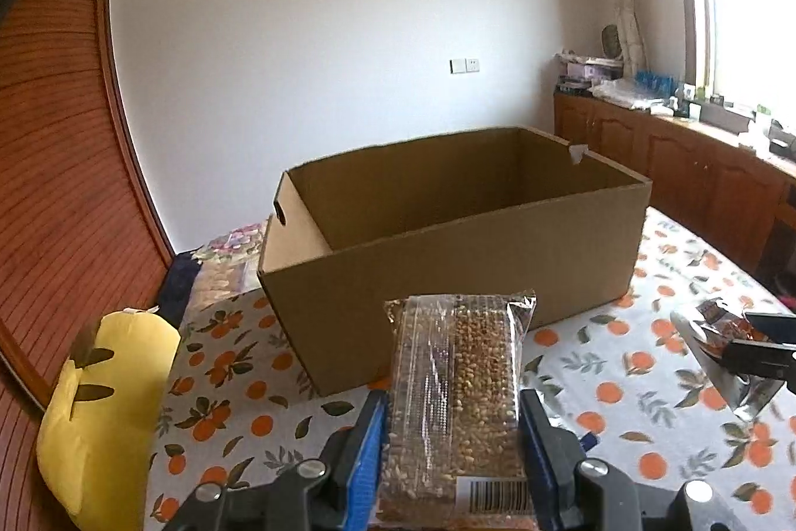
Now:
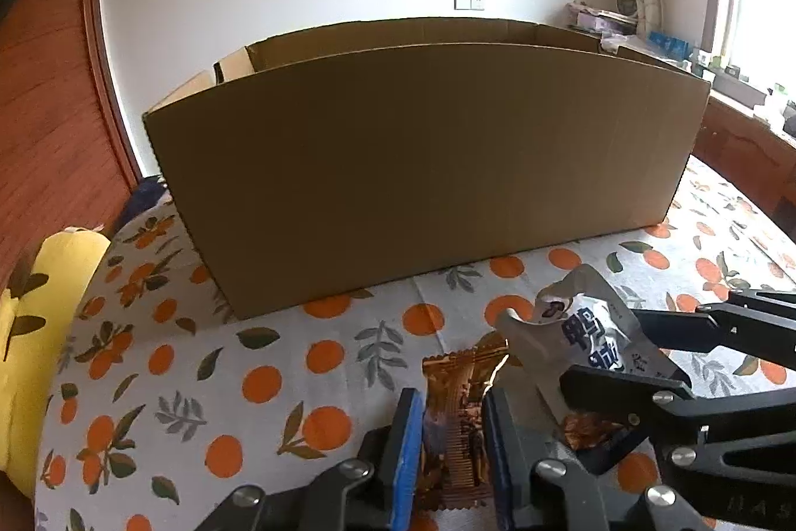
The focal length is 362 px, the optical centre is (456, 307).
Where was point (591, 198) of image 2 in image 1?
[561, 292]
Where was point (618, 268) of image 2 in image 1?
[586, 339]
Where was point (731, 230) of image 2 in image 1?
[691, 286]
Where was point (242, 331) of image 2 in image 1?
[325, 404]
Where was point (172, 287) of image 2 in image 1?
[258, 372]
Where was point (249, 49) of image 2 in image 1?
[290, 175]
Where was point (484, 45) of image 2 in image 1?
[472, 220]
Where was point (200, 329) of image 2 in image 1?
[291, 403]
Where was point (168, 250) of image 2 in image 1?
[245, 341]
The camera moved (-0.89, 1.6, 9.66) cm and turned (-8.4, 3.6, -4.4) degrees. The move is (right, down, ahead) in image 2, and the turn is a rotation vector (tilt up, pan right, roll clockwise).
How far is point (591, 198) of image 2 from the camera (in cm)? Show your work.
Same point in image 1: (561, 292)
Lens distortion: too large to triangulate
Depth by eye ≈ 19.9 cm
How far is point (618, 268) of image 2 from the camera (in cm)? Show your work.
Same point in image 1: (586, 339)
Lens distortion: too large to triangulate
Depth by eye ≈ 21.2 cm
